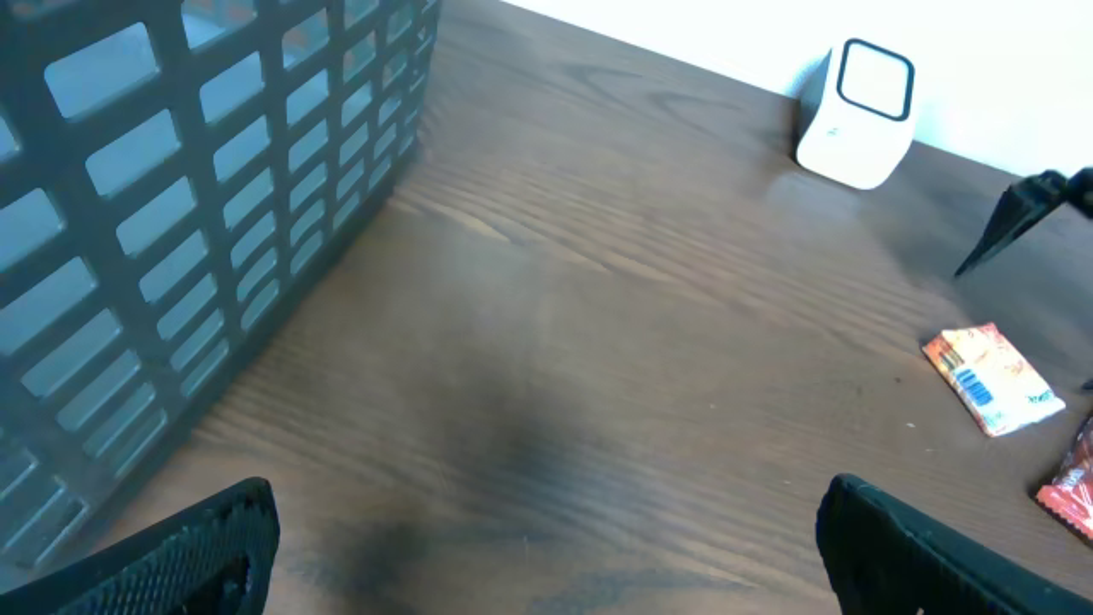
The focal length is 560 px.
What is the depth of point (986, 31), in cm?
53.5
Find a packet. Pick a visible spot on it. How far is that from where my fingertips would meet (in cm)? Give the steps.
Where the fingertips would meet: at (545, 505), depth ≈ 9.5 cm
Packet: at (1008, 395), depth ≈ 35.7 cm
Forward = object depth − fingertip depth = 35.7 − 9.5 = 26.2 cm
Right of the fingertips ≈ 29.9 cm
Down from the fingertips ≈ 2.2 cm
Total distance = √(forward² + right² + down²) = √(26.2² + 29.9² + 2.2²) = 39.8 cm
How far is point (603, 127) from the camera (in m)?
0.481
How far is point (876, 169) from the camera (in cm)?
49.5
